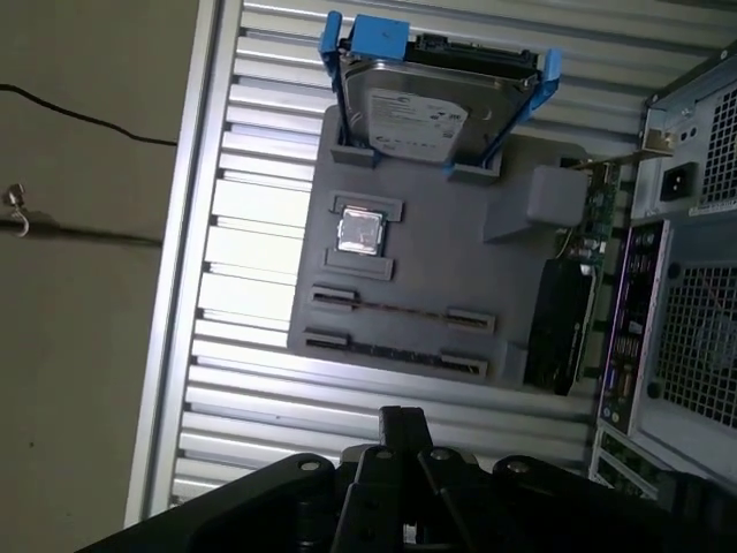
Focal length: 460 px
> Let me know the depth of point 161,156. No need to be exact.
1.17 m.
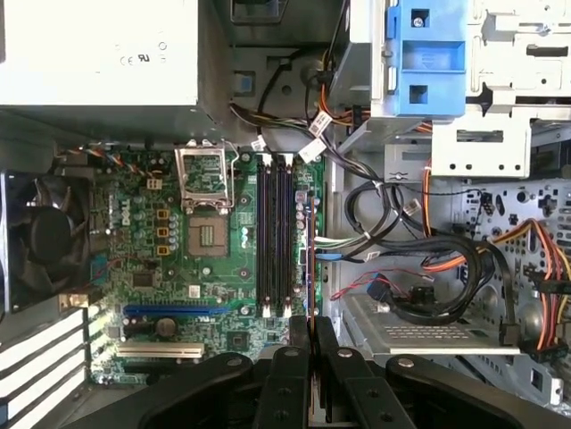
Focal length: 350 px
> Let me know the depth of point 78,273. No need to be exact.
0.30 m.
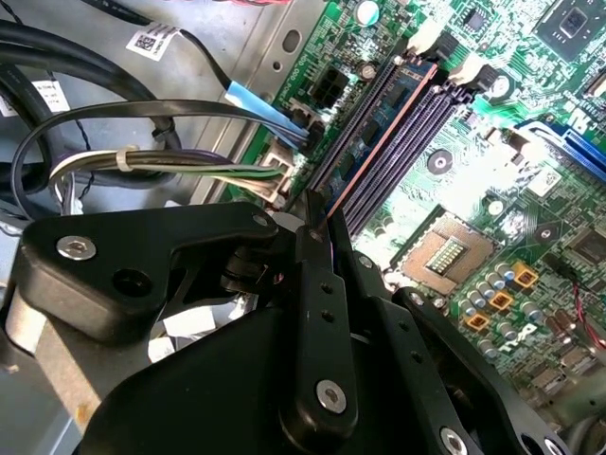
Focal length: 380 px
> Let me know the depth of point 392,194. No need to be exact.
0.18 m.
